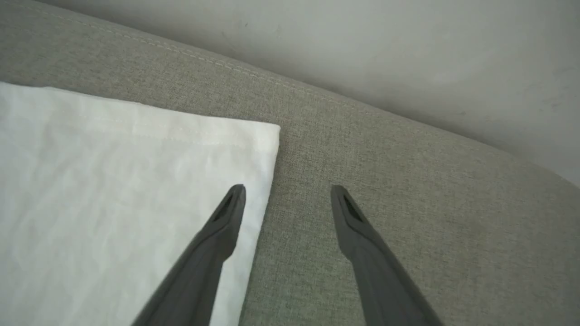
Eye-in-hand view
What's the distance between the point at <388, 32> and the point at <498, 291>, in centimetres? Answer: ~22.0 centimetres
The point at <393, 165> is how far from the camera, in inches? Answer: Looks like 6.3 inches.
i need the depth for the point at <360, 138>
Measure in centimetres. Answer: Roughly 16.2 centimetres from the viewpoint.
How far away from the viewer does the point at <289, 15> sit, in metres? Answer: The depth is 0.199 metres.
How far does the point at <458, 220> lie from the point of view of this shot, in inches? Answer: Approximately 6.2 inches.
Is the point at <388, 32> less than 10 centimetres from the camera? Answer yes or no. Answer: No.
